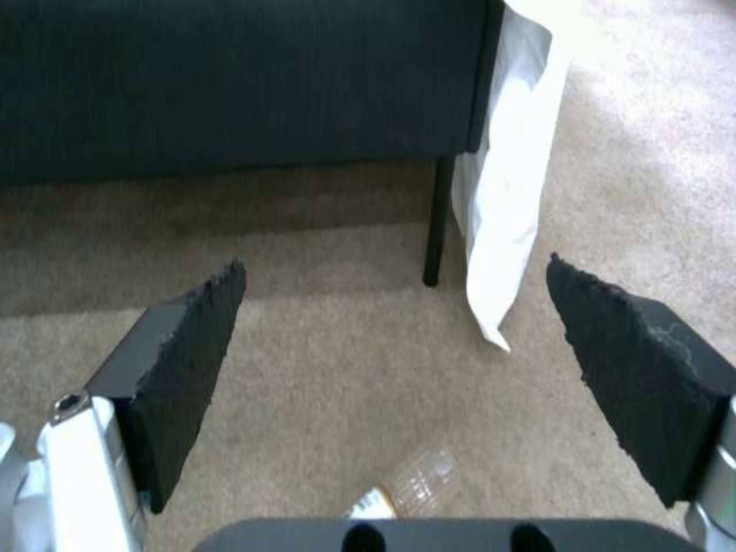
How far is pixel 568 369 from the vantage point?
0.518 metres

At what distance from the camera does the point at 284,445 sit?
46.6 centimetres

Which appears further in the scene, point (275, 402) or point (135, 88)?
point (275, 402)

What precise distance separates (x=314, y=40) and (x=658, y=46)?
133.3 cm

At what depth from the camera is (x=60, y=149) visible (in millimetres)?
409

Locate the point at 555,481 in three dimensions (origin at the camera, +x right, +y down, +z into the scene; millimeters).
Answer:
(222, 180, 433)

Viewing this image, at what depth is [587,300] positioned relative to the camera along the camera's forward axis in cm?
10.3

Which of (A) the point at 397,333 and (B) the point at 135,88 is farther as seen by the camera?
(A) the point at 397,333

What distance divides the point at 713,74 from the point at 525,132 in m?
1.062

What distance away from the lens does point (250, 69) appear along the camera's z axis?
0.385 metres

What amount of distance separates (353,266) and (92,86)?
0.383m

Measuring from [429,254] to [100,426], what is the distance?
536 mm

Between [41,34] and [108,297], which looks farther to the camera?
[108,297]

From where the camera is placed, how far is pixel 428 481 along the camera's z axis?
39.8cm

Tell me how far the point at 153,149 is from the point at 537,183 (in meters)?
0.451

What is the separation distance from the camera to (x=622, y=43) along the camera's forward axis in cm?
120.2

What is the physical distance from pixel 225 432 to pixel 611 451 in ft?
1.572

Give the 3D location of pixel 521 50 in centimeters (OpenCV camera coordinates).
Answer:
(17.0, -18.4, 40.4)

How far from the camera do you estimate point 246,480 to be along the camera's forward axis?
441 millimetres

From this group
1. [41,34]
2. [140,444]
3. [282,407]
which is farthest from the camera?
[282,407]

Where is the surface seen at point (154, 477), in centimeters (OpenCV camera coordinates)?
(-4.1, 3.0, 7.3)

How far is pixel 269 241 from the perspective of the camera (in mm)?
666

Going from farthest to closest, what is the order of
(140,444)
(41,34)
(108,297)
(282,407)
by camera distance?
(108,297)
(282,407)
(41,34)
(140,444)
